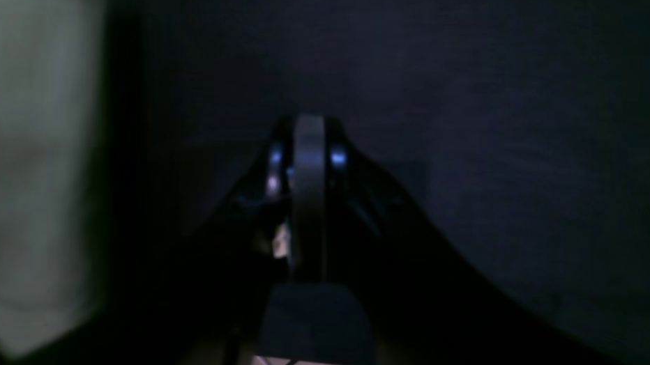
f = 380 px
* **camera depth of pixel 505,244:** 181 millimeters.
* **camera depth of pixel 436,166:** 177 millimeters.
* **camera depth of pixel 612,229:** 173 millimeters.
